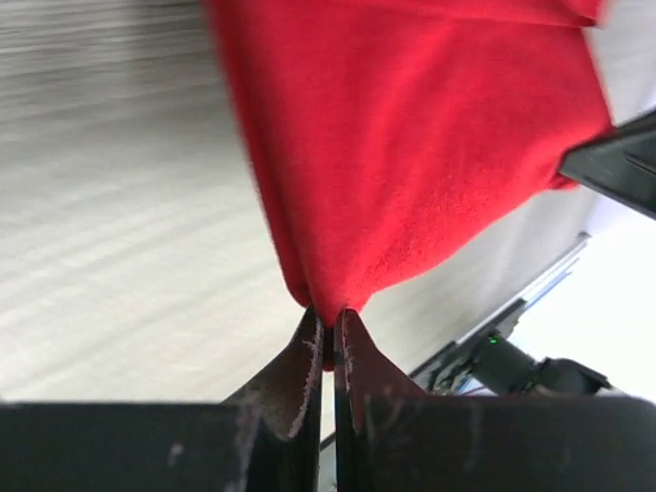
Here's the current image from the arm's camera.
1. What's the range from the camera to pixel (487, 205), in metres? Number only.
0.222
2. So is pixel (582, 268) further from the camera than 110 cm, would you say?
No.
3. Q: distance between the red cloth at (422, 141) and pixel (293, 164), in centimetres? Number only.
6.7
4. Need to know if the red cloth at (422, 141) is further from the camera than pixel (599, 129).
No.
